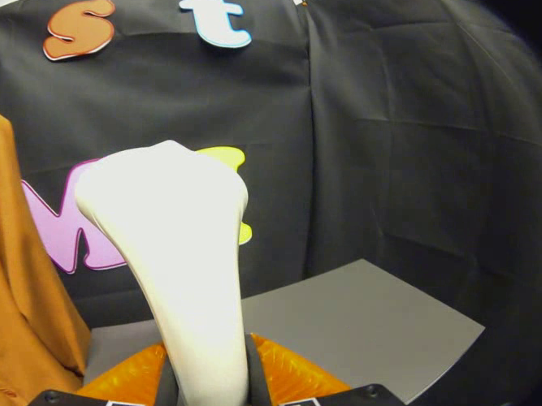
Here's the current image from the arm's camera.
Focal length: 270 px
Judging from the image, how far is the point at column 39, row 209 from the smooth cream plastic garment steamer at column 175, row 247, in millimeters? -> 597 millimeters
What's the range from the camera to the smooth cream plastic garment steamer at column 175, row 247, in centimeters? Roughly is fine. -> 11 centimeters
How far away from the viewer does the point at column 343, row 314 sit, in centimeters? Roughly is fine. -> 35 centimeters
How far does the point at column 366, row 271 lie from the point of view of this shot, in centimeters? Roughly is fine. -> 47 centimeters
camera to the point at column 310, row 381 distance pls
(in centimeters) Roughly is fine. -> 8 centimeters
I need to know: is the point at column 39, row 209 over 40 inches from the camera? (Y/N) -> N
